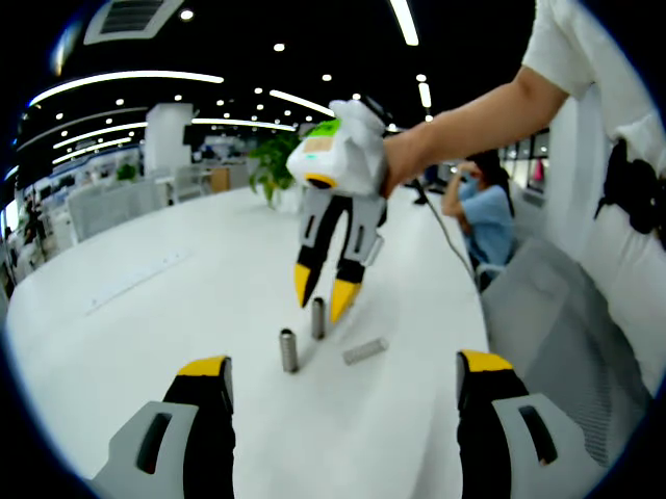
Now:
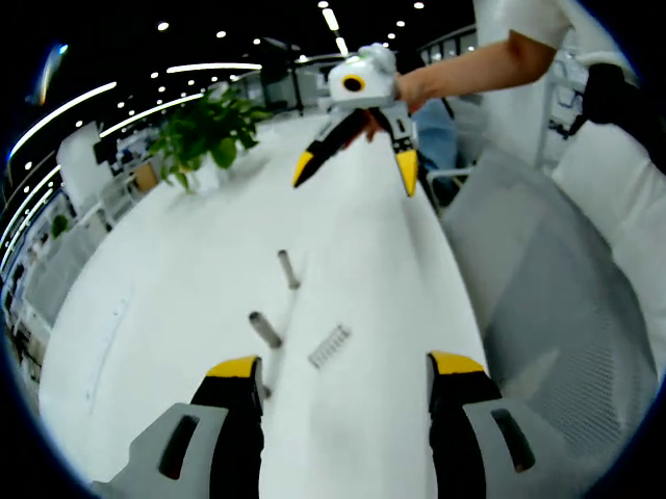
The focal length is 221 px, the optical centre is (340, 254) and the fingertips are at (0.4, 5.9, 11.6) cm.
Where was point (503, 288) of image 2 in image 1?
[528, 365]
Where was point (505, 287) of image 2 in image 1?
[530, 364]
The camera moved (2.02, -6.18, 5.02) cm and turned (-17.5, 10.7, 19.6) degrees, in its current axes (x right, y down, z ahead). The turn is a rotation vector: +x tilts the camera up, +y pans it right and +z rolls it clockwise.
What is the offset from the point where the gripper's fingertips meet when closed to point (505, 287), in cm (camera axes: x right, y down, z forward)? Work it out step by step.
Match in image 1: (530, 364)
Lens distortion: too large to triangulate
Estimated depth ≈ 21.2 cm
Right of the camera ≈ 20.0 cm
Down from the camera ≈ 4.0 cm
From the fingertips = (right, down, depth) − fingertips = (20.0, 4.0, 21.2) − (0.4, 5.9, 11.6) = (19.6, -1.9, 9.6) cm
If I closed now, would that point be between the fingertips? no
